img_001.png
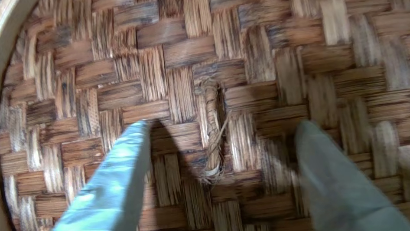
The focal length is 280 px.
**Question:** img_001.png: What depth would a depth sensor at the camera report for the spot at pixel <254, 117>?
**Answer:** Around 13.7 cm.

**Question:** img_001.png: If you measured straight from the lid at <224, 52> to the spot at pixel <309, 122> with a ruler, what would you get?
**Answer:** Around 5.3 cm.

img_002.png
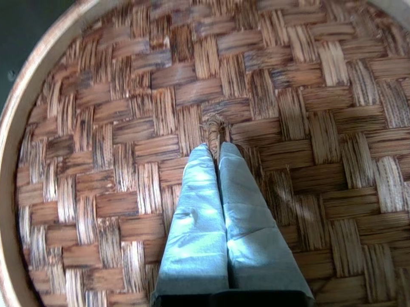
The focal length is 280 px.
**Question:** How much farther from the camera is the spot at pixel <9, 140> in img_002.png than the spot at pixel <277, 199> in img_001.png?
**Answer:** 2.5 cm.

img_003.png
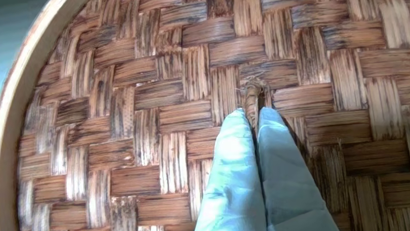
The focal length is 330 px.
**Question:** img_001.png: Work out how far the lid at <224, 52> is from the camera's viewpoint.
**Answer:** Around 14.1 cm.

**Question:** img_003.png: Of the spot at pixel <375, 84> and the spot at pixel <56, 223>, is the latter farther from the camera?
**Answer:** Yes.

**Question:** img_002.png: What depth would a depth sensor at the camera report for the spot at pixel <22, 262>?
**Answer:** Around 15.1 cm.

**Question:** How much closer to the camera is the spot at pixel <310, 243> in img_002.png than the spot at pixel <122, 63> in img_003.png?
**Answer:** 3.2 cm.

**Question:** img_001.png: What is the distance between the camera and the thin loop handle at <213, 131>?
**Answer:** Around 13.8 cm.

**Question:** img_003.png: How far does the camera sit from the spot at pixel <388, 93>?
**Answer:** Around 13.1 cm.

